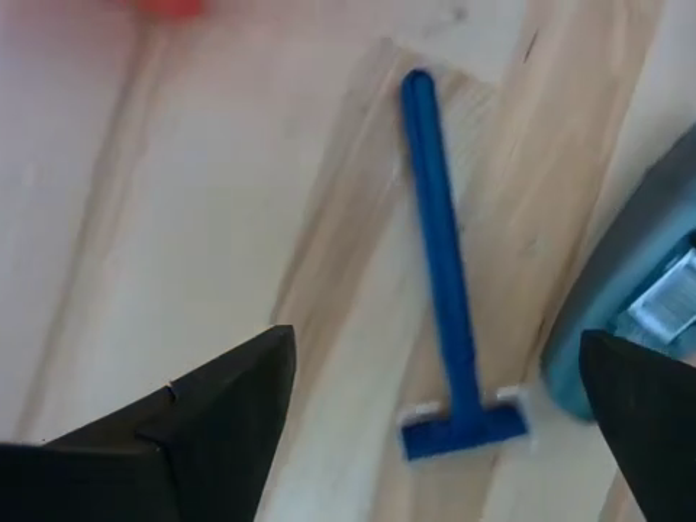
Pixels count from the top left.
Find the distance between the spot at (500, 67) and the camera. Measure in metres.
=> 0.153 m.
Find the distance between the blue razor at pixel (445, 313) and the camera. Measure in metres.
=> 0.150 m.
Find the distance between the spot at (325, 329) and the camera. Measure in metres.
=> 0.152 m.
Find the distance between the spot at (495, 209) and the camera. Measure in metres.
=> 0.156 m.
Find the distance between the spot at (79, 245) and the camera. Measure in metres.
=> 0.141 m.
